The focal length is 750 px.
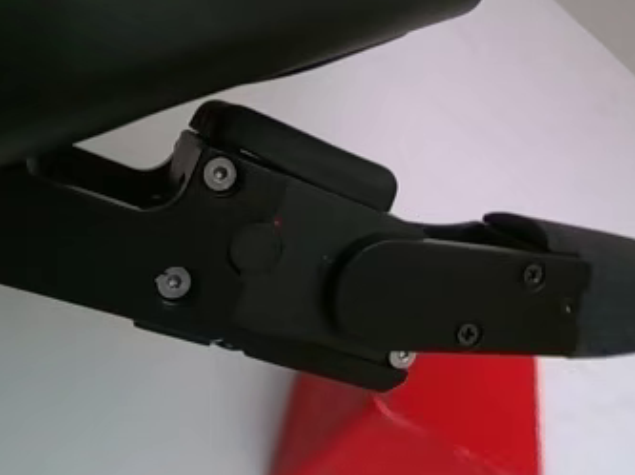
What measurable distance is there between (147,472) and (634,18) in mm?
444

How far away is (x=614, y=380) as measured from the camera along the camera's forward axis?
0.294 metres

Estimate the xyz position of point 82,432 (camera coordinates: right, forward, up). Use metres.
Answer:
(-0.055, 0.194, -0.046)

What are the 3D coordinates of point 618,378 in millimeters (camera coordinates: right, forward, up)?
(122, 296, -58)

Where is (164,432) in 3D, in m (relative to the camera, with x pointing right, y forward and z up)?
(-0.038, 0.203, -0.049)

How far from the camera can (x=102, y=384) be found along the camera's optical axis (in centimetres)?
20.2

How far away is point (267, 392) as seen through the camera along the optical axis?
0.222 meters

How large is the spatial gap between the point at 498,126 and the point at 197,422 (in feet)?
0.710

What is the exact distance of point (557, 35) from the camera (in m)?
0.451

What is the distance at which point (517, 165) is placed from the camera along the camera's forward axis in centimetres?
34.7

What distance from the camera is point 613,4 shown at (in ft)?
1.616

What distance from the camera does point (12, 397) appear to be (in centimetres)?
19.1

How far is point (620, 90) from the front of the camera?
1.483ft

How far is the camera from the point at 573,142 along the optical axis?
38.3 centimetres
